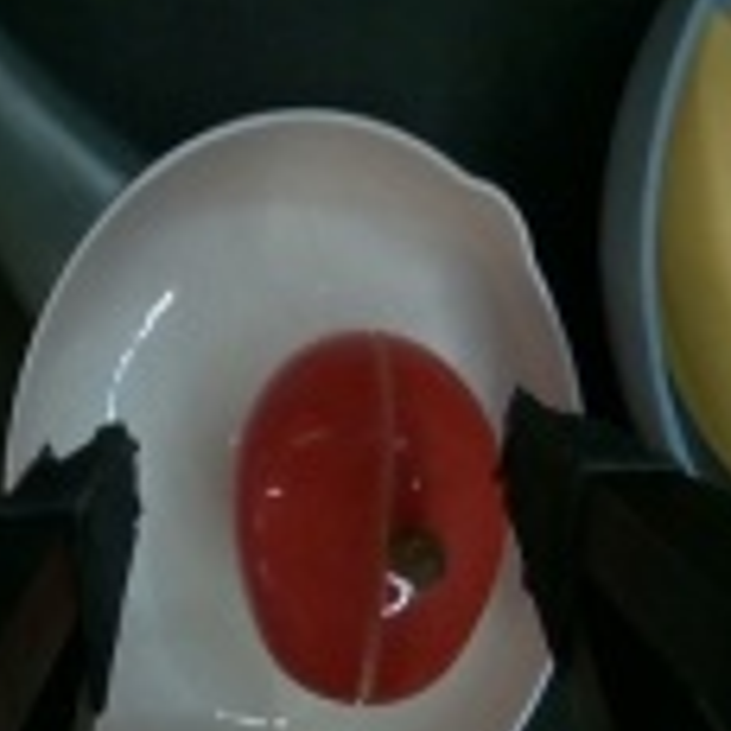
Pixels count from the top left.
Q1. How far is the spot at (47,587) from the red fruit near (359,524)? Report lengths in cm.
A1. ~9.7 cm

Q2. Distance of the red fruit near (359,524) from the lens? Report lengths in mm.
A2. ~195 mm

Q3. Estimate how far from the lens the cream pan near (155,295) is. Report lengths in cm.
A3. ~21.4 cm

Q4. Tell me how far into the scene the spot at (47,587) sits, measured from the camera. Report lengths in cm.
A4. ~10.4 cm

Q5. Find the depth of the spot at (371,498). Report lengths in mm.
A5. ~196 mm

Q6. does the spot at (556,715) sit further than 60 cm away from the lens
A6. No

